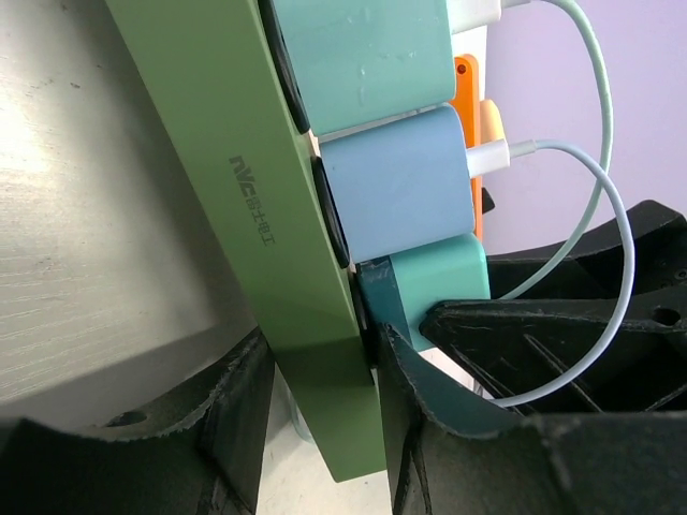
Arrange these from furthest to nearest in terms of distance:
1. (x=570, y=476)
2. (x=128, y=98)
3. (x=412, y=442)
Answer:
(x=128, y=98)
(x=412, y=442)
(x=570, y=476)

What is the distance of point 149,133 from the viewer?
0.120m

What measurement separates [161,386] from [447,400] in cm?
9.2

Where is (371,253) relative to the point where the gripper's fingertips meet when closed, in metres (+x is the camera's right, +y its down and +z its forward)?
(0.015, -0.027, -0.015)

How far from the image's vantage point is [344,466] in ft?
0.529

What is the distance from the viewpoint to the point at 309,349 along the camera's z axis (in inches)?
5.19

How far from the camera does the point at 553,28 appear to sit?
26.59 inches

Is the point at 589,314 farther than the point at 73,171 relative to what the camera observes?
Yes

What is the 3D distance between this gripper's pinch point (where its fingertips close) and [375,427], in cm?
4.1

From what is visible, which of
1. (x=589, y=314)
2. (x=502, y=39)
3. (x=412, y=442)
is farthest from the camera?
(x=502, y=39)

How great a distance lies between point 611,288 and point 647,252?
0.068ft

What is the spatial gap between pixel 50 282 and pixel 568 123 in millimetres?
761

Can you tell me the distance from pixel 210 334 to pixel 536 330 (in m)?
0.116

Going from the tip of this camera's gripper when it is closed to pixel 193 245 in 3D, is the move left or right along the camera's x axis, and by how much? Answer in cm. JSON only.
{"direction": "left", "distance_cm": 4.3}

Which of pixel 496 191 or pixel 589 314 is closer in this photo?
pixel 589 314

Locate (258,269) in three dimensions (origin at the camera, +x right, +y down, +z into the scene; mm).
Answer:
(-26, 2, 116)

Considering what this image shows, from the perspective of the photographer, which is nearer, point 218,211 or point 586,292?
point 218,211

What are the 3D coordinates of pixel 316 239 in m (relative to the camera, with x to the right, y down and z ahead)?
(-0.009, -0.006, 0.114)

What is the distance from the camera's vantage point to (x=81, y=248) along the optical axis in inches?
4.09

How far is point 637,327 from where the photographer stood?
14.4 cm

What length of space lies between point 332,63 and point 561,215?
2.295 feet

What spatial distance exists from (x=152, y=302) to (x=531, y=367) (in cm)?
13.4

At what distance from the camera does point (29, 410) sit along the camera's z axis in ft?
0.314

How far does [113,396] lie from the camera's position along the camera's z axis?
114 millimetres

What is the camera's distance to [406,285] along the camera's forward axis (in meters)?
0.141

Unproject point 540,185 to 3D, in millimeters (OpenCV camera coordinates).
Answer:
(324, -130, 711)

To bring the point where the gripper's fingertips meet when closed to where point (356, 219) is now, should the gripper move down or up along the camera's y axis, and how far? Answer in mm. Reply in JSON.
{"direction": "up", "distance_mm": 37}
